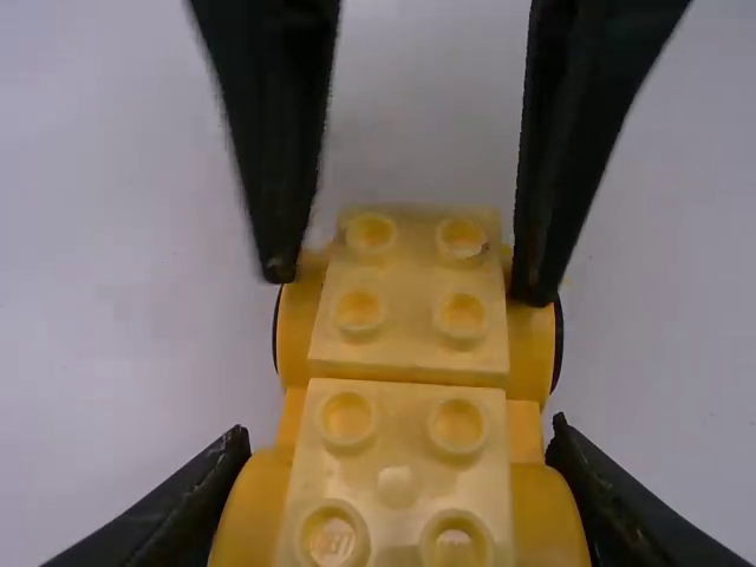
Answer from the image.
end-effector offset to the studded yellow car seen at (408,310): 3 mm to the right / 32 mm up / 3 mm forward
